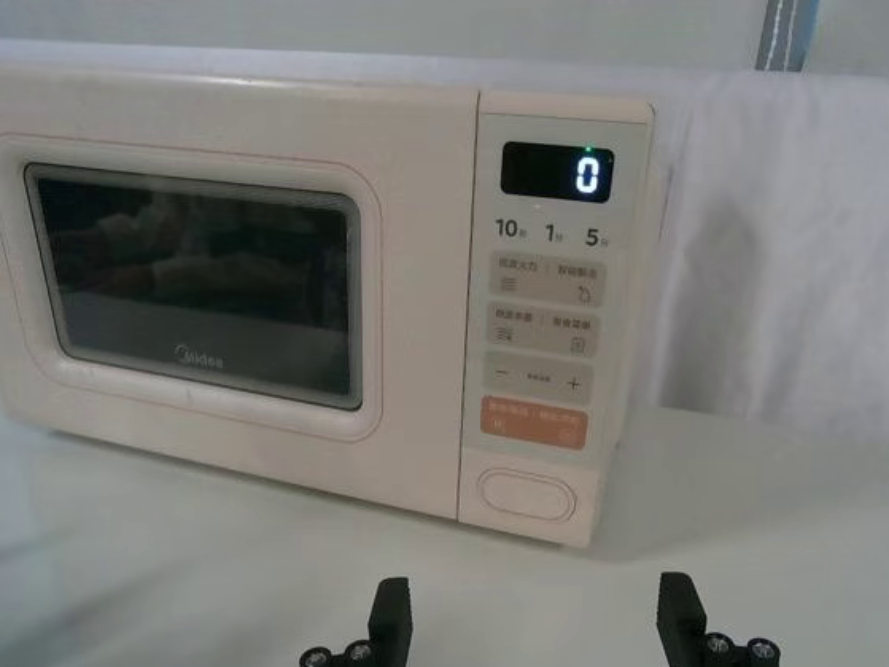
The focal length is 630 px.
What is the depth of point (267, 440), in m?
0.395
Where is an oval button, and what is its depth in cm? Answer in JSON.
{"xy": [514, 492], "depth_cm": 36.0}
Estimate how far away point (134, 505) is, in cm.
38.7
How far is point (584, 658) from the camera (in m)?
0.306
